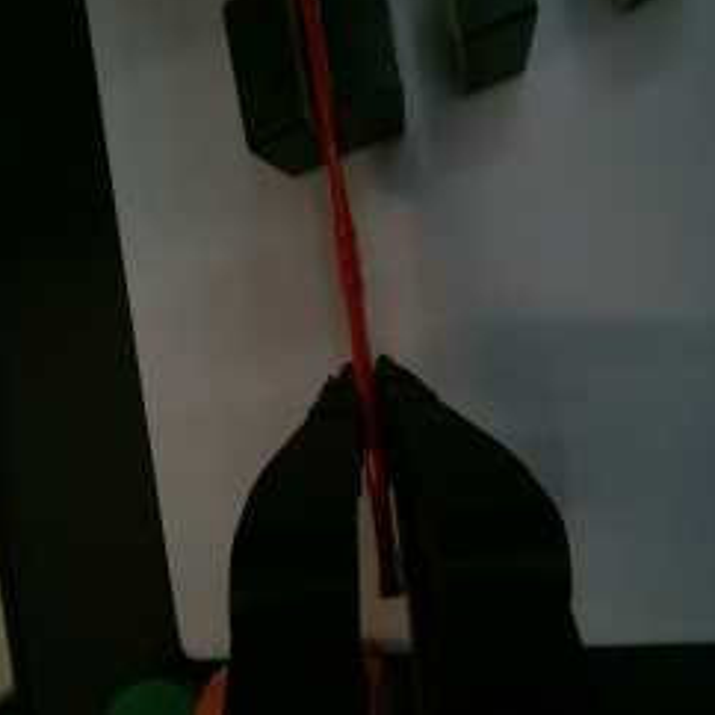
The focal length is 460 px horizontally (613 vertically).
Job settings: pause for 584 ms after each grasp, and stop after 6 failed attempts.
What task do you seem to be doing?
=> Moving a held utensil over blocks
Can you tell if point (548, 302) is closer to the camera than the block near (270, 78)?
=> No
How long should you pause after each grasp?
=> You should pause for 584 ms after each grasp.
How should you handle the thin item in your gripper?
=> Keep a steady, moderate grip so it doesn't twist or slip between your fingers.
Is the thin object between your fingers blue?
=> No, it's red.
depth of point (618, 592)
=> About 16.4 cm
